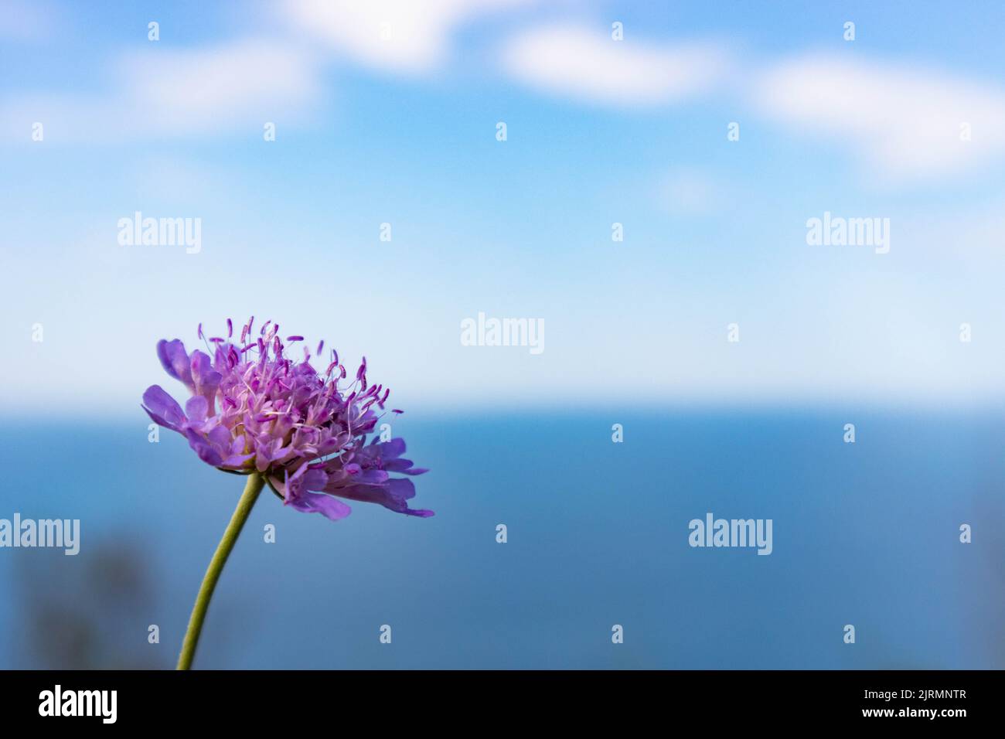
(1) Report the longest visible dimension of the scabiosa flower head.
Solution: roughly 0.035 m
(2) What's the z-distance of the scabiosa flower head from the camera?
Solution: roughly 0.149 m
